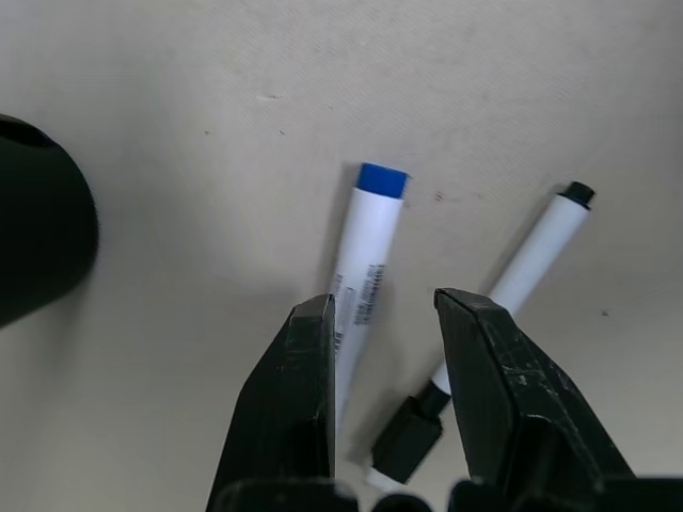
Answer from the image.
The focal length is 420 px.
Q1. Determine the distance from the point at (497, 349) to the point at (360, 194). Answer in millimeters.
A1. About 65 mm.

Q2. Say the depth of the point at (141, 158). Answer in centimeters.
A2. About 12.7 cm.

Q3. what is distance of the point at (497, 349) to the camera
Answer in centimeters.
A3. About 7.4 cm.

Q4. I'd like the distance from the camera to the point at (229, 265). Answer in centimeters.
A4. About 13.5 cm.

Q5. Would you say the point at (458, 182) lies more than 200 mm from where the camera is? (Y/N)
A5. N.

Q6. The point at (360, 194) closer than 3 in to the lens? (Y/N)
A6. N.

